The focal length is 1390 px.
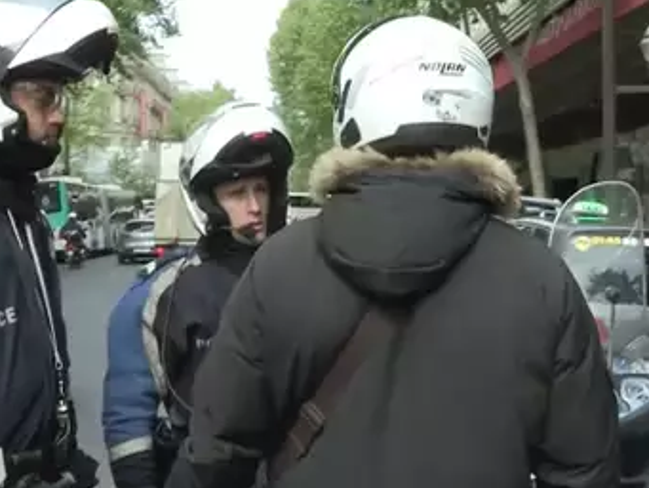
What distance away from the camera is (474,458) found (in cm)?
216

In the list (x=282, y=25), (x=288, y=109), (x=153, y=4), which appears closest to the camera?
(x=153, y=4)

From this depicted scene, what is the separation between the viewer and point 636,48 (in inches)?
967

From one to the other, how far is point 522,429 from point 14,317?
0.96 m

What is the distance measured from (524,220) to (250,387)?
8.73 meters

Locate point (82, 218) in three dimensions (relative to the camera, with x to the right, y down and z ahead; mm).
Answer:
(-8538, -907, 49029)

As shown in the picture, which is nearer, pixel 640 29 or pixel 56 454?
pixel 56 454

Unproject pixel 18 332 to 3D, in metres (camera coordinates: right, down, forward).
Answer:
(-0.56, 0.16, 2.54)

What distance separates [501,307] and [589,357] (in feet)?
0.58

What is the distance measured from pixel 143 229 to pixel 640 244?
132ft

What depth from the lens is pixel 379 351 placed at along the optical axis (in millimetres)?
2162

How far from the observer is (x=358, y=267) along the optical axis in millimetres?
2131

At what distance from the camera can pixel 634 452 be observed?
3.51 m

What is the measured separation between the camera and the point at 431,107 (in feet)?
7.58

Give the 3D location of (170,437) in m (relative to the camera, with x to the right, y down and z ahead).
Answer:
(-0.36, 0.45, 3.21)

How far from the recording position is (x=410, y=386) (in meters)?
2.16

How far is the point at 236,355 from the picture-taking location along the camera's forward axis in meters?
2.22

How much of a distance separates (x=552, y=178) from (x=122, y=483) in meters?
47.3

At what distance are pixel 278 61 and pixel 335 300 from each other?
70.7 meters

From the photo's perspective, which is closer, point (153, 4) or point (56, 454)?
point (56, 454)

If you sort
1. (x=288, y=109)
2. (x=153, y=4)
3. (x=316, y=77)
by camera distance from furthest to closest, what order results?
(x=288, y=109) > (x=316, y=77) > (x=153, y=4)

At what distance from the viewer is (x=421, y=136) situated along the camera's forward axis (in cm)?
230

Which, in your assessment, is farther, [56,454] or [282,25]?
[282,25]
